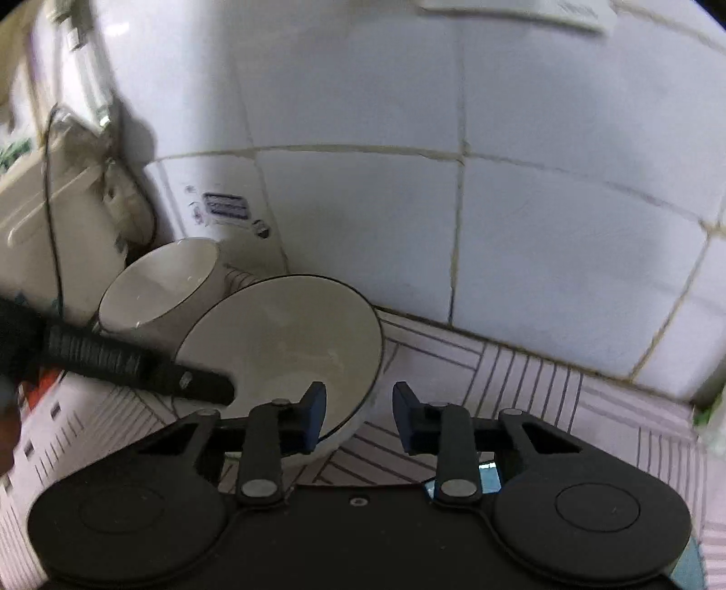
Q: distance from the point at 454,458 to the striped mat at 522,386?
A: about 5in
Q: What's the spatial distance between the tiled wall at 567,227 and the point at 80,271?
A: about 16in
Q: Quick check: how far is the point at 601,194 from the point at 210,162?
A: about 11in
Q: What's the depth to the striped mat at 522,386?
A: about 7in
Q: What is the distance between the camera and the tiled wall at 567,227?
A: about 6in
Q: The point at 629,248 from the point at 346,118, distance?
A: about 7in
